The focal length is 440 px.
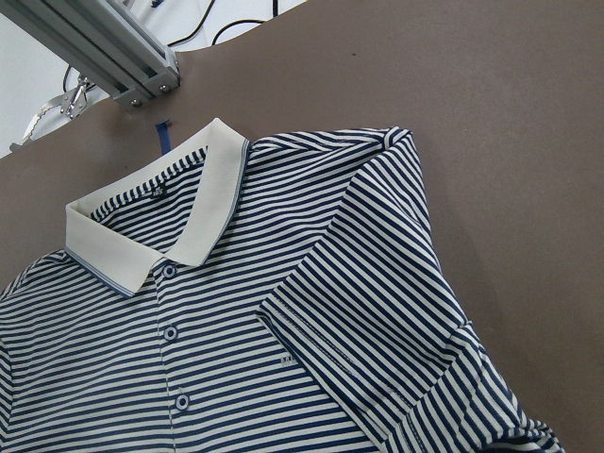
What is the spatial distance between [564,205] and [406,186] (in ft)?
0.315

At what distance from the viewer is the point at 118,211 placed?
385 millimetres

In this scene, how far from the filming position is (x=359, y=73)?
0.351 metres

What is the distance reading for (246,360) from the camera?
1.012 ft

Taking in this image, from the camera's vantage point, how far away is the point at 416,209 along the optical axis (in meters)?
0.287

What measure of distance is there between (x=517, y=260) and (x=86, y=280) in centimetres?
34.5

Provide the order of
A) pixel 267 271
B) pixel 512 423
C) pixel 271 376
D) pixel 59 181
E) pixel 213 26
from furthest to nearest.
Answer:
pixel 213 26 → pixel 59 181 → pixel 267 271 → pixel 271 376 → pixel 512 423

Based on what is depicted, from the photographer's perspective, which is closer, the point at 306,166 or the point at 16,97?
the point at 306,166

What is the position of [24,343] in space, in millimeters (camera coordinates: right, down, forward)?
(-248, 105, 387)

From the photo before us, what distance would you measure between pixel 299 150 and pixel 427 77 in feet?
0.361

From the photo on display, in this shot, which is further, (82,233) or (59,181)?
(59,181)

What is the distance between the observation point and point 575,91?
0.940ft

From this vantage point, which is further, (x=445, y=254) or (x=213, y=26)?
(x=213, y=26)

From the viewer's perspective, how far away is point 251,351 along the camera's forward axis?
1.015ft

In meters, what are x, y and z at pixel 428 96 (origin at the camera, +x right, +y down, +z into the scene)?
(0.093, -0.095, 0.323)

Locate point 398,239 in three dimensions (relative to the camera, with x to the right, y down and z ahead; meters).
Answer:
(0.059, 0.009, 0.270)

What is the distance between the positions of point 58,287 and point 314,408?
0.261 metres

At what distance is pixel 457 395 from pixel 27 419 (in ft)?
1.120

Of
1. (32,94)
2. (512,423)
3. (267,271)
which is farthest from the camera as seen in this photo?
(32,94)

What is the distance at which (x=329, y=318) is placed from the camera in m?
0.295

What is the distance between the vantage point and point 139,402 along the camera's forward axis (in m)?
0.329

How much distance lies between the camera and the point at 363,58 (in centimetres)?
35.3

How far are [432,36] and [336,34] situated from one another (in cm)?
8.1
